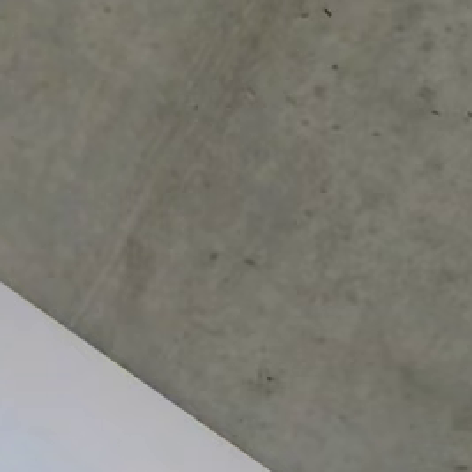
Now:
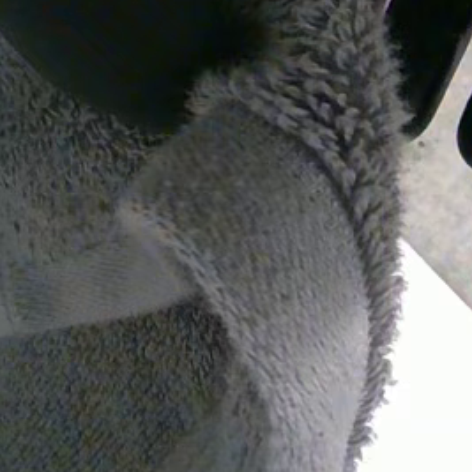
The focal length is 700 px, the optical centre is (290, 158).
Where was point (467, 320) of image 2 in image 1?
out of view
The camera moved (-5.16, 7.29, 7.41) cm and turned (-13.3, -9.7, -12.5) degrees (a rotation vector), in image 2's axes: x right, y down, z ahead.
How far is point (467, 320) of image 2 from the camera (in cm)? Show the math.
Match in image 1: out of view, so can't triangulate
Depth by eye ≈ 62.7 cm
